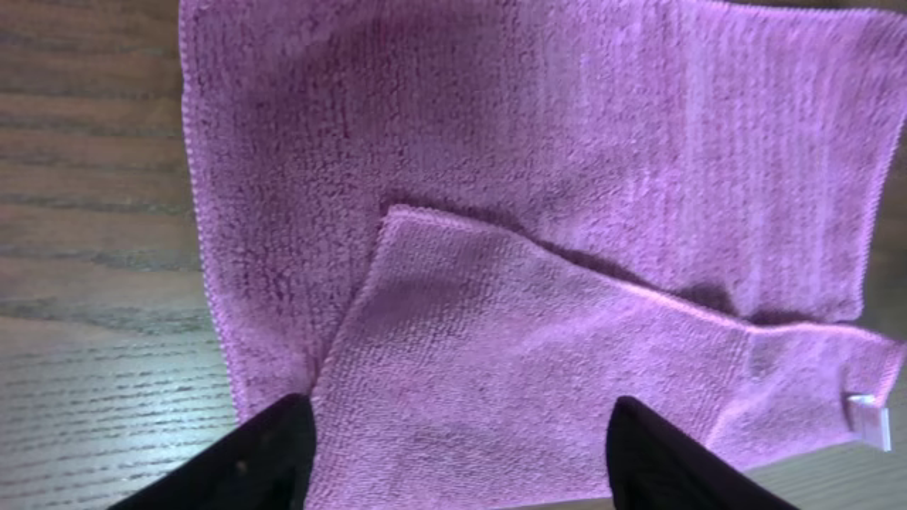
The purple cloth seen at (496, 344) sits, compared with the small white tag, to the left in the photo.
Compared with the purple cloth seen at (496, 344), the small white tag is, in distance from the camera, farther.
